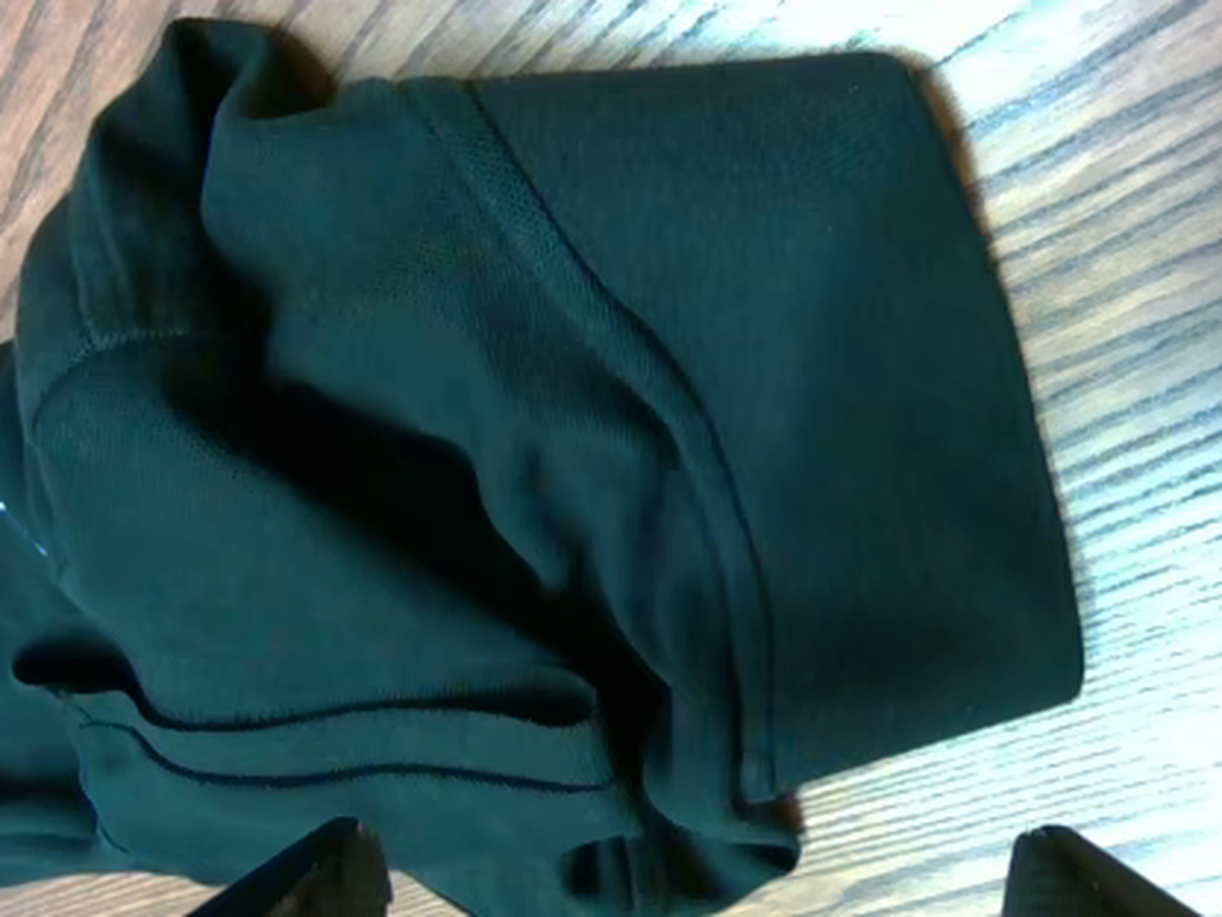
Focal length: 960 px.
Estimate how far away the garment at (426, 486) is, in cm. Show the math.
Real size ~ 15.8 cm
Edges: (411, 871), (443, 81)
Apparent size = sqrt((443 - 411)**2 + (871 - 81)**2) = 791 px
Distance from the camera = focal length * real size / apparent size = 960 * 15.8 / 791 = 19.2 cm
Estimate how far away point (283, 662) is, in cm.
18.6
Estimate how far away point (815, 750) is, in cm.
18.0
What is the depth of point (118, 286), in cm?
16.8
